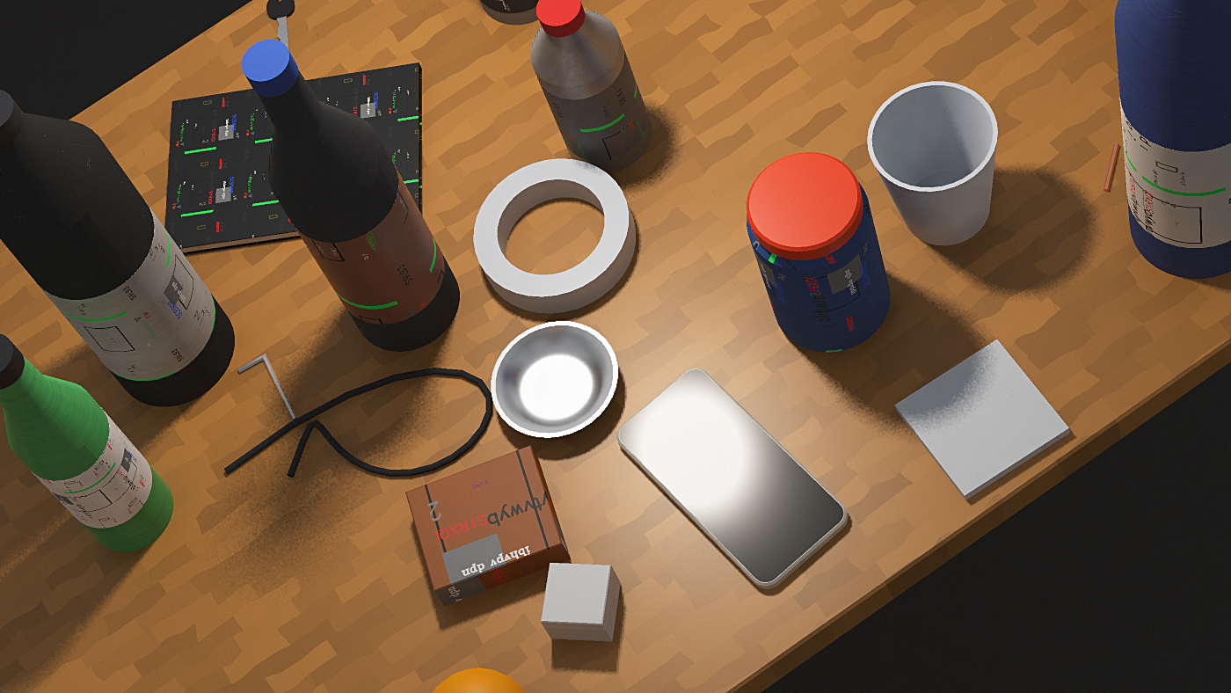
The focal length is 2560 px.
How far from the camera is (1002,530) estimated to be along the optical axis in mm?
2360

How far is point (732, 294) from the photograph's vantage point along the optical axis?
1731mm

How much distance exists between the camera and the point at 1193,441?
236.1cm

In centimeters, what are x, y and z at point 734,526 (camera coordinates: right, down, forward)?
(7.6, 11.5, 164.1)

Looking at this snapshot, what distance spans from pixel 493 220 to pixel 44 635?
41.4cm

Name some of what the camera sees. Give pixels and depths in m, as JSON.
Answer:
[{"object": "hex key", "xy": [274, 380], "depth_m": 1.773}, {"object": "cup", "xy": [935, 155], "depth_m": 1.723}]

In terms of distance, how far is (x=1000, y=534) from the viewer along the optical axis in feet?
7.739

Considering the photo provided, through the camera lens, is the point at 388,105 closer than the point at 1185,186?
No

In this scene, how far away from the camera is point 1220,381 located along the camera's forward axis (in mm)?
2384

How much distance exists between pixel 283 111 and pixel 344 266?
15.1cm

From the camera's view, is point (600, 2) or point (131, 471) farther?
point (600, 2)

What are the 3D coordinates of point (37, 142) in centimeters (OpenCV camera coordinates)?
(-35.2, -12.4, 155.9)

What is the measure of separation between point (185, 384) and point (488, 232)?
233 mm

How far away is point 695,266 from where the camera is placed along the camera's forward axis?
1748 millimetres

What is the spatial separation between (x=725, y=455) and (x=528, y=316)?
0.185 metres

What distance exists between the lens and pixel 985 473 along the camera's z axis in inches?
63.87

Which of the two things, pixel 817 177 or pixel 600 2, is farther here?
pixel 600 2

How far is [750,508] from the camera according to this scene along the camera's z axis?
1644mm
